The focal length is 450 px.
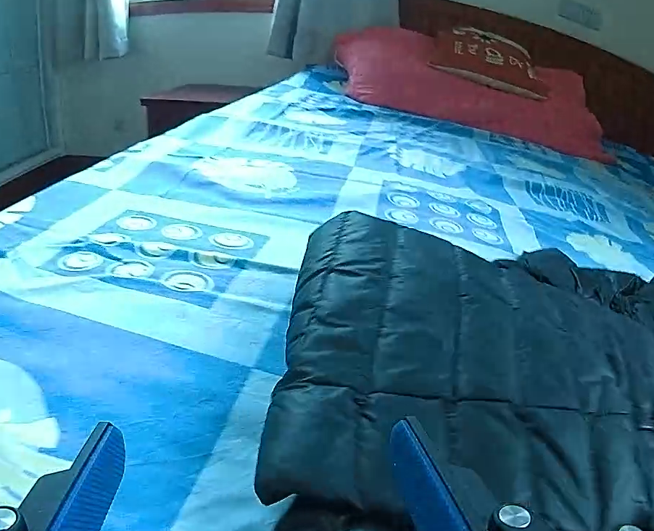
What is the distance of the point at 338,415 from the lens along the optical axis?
0.598 feet

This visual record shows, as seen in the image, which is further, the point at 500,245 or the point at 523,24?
the point at 523,24

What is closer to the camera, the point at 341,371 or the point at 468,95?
the point at 341,371

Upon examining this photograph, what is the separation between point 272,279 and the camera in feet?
1.126

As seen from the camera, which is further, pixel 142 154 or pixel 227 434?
pixel 142 154

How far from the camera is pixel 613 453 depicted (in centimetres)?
18.3

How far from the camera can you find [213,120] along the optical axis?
80.2 centimetres

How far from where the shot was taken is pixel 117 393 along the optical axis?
219mm

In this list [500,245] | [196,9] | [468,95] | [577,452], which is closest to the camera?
[577,452]

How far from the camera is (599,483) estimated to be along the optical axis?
0.168 meters

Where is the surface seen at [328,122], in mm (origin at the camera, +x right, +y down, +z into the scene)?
(10, -297, 888)

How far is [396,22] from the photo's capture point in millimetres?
1439

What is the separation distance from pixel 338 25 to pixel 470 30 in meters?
0.482

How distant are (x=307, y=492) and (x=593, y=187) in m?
0.920

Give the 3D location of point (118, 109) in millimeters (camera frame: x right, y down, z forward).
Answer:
(-967, -783, 1877)

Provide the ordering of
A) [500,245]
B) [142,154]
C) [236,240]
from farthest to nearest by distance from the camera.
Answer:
[142,154], [500,245], [236,240]

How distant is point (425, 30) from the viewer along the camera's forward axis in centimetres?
143.6

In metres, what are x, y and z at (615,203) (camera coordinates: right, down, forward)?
(0.585, -0.139, 0.750)

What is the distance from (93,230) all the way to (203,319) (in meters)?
0.180

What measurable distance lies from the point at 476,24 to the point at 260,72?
872 mm

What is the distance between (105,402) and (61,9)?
7.125 ft

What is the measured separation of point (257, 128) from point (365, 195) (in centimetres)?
33.7

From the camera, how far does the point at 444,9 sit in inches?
54.95
